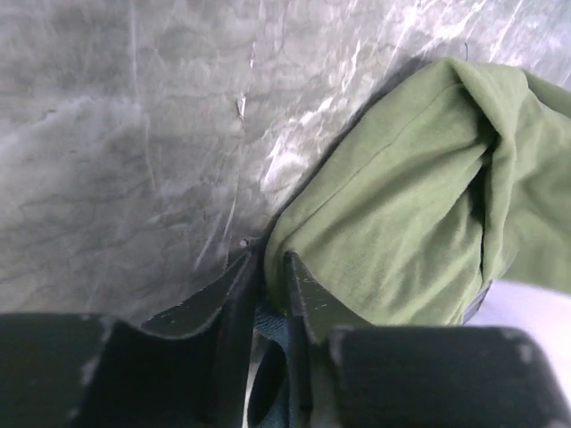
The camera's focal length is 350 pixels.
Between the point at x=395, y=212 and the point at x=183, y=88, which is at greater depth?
the point at x=395, y=212
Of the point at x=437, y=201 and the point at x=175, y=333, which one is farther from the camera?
the point at x=437, y=201
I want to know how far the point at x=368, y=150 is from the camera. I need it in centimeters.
15.8 centimeters
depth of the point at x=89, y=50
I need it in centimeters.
8.0 centimeters
